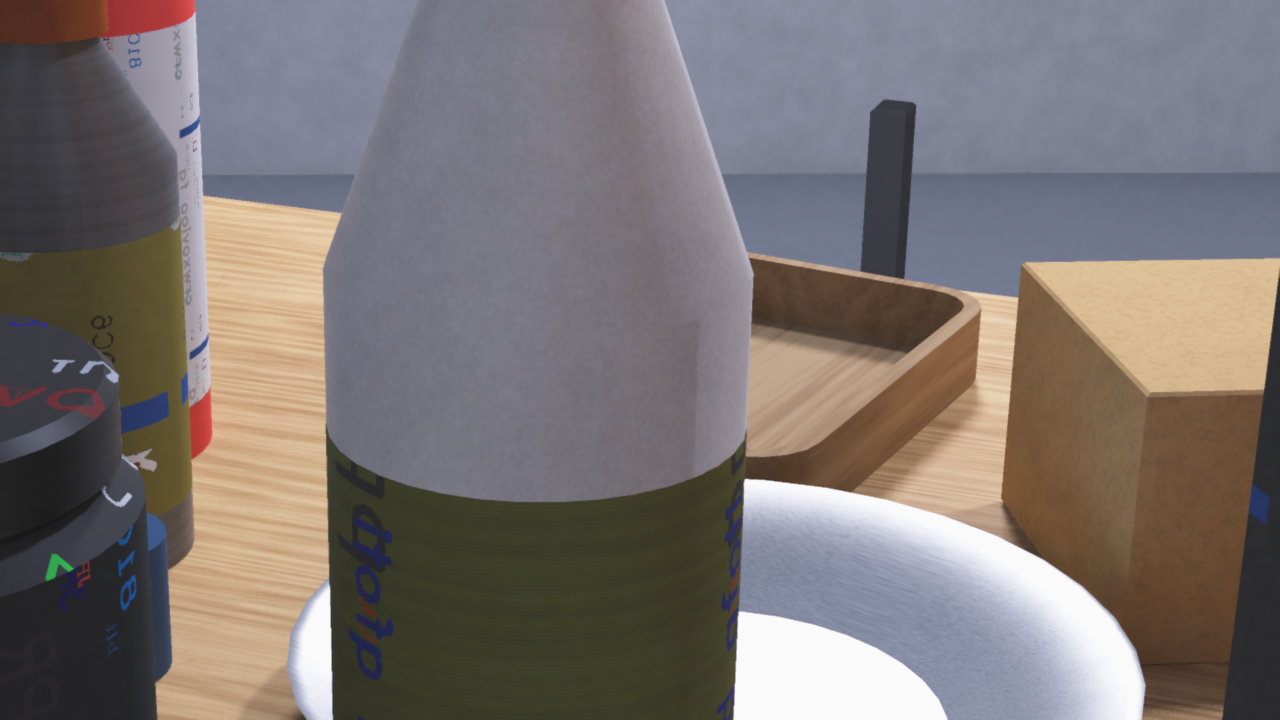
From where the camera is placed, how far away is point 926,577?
1.693 feet

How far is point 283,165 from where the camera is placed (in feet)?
12.65

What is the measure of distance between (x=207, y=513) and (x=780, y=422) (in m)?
0.16

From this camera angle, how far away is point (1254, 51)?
3963mm

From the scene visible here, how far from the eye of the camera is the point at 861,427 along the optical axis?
1.949ft

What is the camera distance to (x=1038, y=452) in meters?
0.56

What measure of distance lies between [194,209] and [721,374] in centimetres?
31.2

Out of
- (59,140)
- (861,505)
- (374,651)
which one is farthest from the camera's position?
(861,505)

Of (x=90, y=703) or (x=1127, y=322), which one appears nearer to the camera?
(x=90, y=703)

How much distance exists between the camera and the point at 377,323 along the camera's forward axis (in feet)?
0.98

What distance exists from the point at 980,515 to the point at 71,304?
0.768ft

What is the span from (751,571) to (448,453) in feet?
0.78

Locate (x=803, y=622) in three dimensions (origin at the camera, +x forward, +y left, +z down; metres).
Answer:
(0.515, -0.037, 0.059)

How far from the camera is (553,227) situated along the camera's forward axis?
0.29 metres

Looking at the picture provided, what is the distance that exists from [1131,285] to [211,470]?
0.24 meters

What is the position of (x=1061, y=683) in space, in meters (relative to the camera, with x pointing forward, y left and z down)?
(0.467, -0.087, 0.067)

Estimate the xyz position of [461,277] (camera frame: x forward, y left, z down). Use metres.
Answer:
(0.291, 0.023, -0.011)

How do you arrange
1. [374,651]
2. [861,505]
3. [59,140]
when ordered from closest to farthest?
1. [374,651]
2. [59,140]
3. [861,505]

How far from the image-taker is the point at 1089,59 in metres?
3.94

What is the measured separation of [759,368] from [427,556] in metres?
0.38

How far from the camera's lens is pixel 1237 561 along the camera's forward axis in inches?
19.72

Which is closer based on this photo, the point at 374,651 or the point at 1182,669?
the point at 374,651
